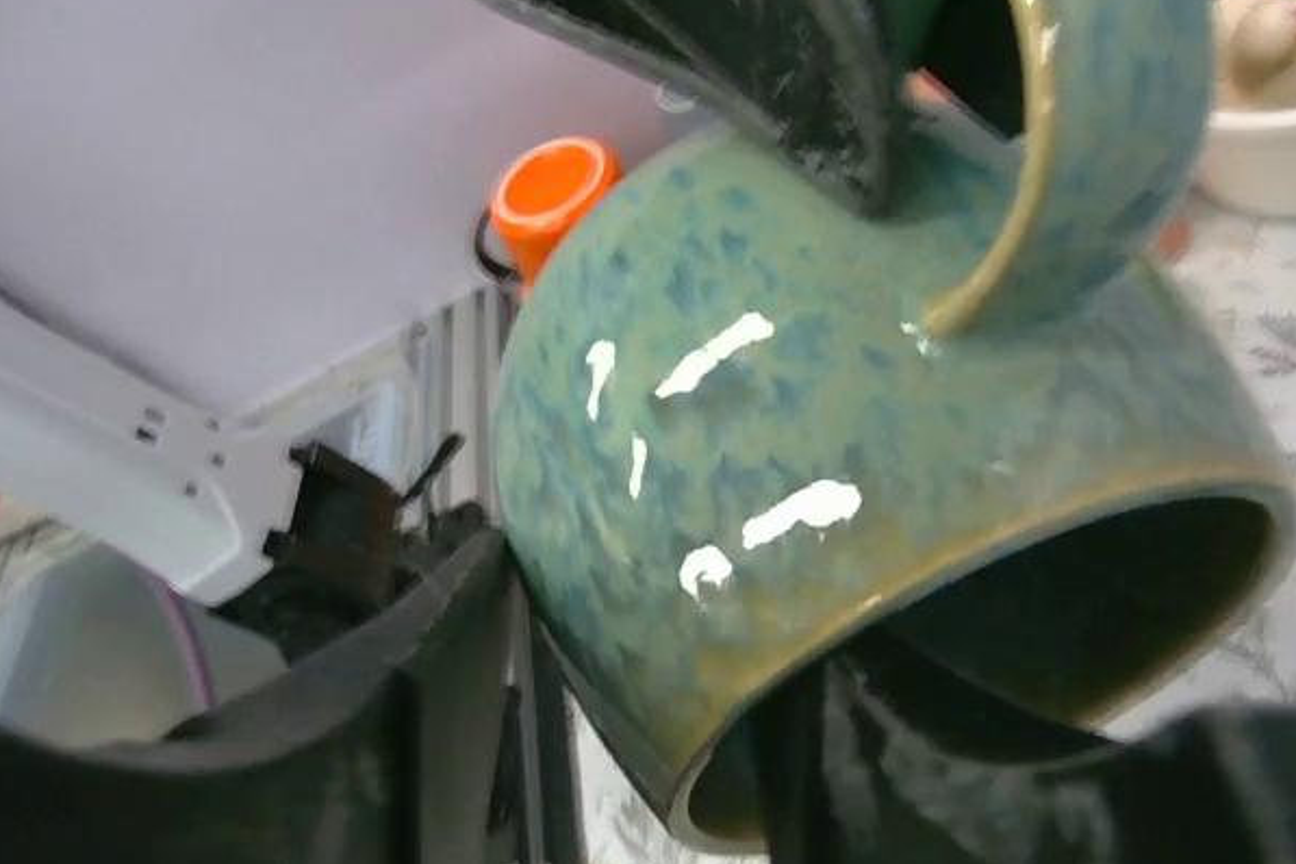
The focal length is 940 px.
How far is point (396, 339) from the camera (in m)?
0.735
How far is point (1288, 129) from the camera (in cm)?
35.5
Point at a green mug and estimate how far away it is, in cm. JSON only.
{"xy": [893, 424], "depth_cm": 9.1}
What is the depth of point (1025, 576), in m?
0.157
